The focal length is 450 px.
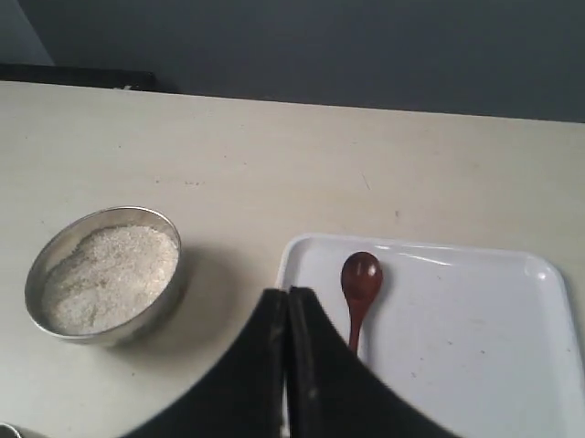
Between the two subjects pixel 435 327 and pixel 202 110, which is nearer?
pixel 435 327

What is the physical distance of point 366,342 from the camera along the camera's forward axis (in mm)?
402

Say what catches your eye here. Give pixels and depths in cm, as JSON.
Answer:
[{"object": "spoon", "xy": [359, 290], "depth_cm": 42.7}]

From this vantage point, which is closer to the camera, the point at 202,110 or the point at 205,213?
the point at 205,213

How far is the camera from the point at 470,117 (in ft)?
1.949

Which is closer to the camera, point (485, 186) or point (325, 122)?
point (485, 186)

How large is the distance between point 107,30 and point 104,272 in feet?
2.166

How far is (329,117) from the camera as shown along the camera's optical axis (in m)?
0.625

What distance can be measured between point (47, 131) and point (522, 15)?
72.5 centimetres

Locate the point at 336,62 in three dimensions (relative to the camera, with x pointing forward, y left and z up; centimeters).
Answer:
(82.1, -8.3, 25.1)

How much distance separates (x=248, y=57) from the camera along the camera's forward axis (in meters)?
0.869

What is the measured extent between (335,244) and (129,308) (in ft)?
0.690

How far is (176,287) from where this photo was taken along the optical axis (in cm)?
41.1

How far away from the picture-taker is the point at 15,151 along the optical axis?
64.4cm

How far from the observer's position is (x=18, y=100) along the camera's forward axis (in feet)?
2.395

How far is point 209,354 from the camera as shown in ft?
1.351

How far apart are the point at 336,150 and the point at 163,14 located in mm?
494

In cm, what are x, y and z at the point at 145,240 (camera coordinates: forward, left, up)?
(45.5, 14.7, -4.1)
